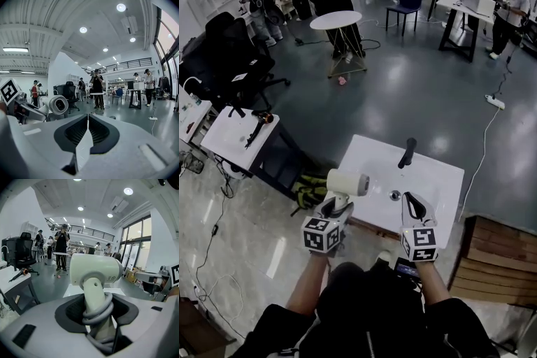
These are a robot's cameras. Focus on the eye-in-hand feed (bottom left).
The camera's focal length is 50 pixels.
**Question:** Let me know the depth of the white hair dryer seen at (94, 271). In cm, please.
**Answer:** about 10.9 cm

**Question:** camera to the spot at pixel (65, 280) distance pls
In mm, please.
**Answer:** about 1331 mm

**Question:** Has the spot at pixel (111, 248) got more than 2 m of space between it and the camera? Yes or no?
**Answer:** yes

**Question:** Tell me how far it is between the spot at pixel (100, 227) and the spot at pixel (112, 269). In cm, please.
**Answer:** about 689.7 cm

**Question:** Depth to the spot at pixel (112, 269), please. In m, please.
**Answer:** about 0.117 m

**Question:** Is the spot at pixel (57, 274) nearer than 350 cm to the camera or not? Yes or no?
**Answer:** yes

